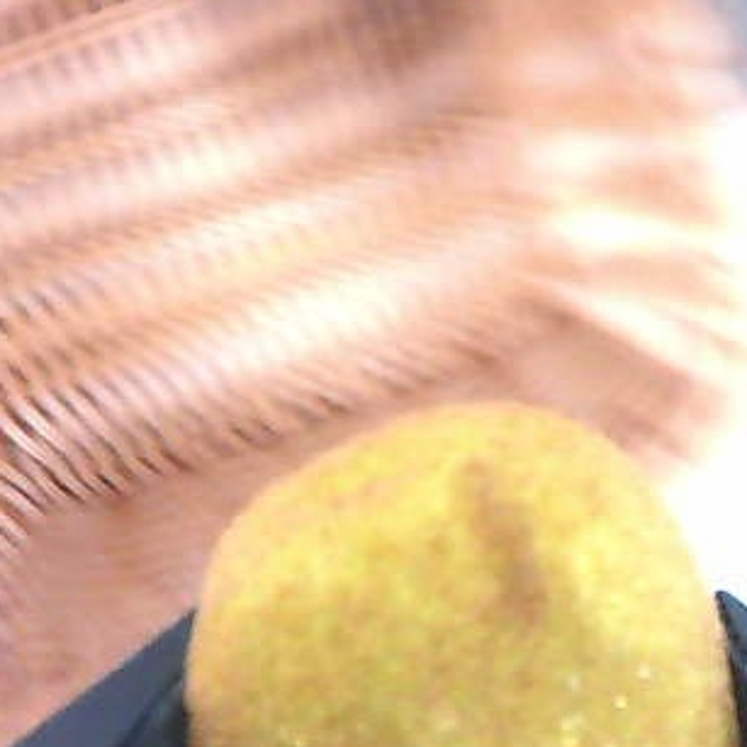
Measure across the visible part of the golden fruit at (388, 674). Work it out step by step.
Physical size ~ 4.9 cm
Edges: (186, 674), (728, 674)
Apparent size = 728 - 186 = 542 px
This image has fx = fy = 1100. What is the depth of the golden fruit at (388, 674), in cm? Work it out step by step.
Distance = focal length * physical size / apparent size = 1100 * 4.9 / 542 = 9.9 cm
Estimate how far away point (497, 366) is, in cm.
26.0
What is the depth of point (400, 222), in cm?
25.3
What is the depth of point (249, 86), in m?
0.242
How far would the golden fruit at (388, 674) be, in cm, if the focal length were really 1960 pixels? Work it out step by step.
Distance = focal length * physical size / apparent size = 1960 * 4.9 / 542 = 17.7 cm
